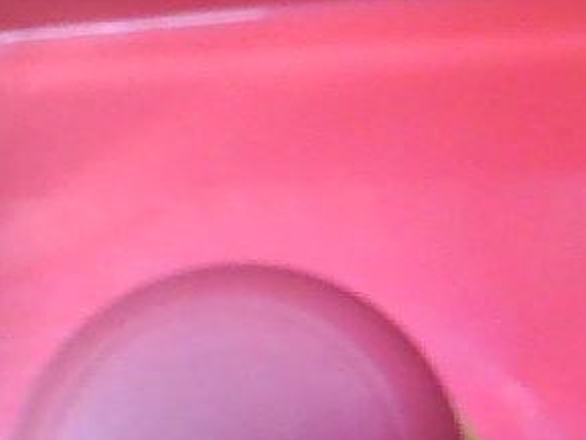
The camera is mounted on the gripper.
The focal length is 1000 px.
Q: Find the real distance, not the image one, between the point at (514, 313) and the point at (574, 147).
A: About 0.04 meters
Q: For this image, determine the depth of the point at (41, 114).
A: About 0.26 meters
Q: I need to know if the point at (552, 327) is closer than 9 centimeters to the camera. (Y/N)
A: N
